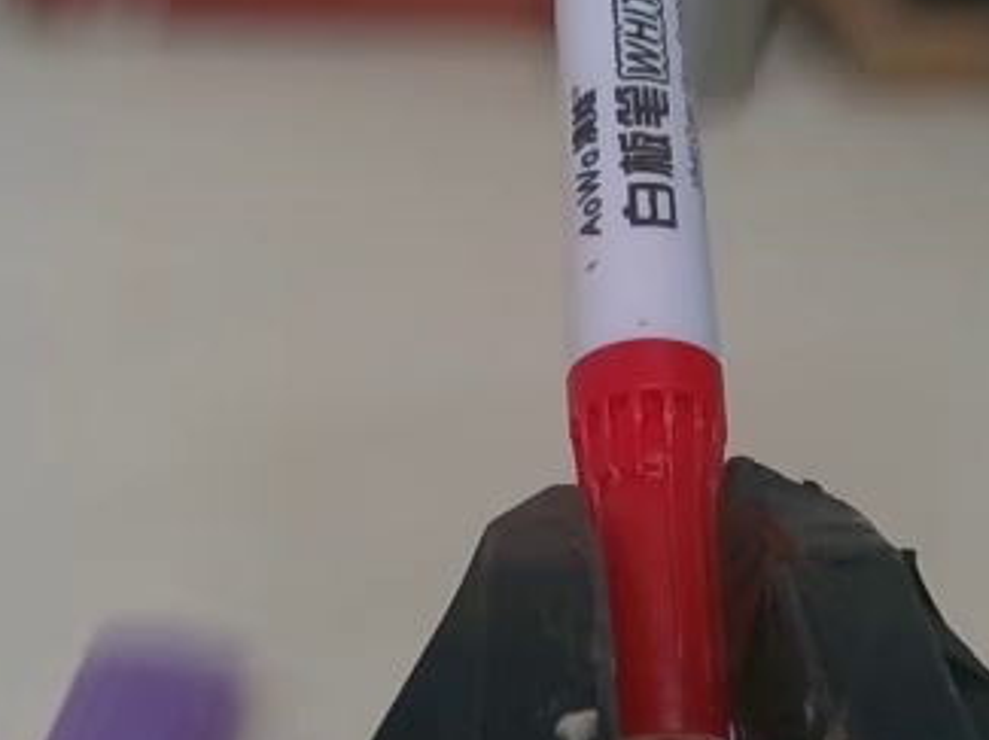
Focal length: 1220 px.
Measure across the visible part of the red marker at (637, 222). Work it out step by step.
Actual size ~ 1.2 cm
Opposite edges: (573, 227), (704, 217)
Size in the image = sqrt((704 - 573)**2 + (227 - 217)**2) = 131 px
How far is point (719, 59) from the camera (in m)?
0.41
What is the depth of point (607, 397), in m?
0.10
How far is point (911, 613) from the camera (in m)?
0.07
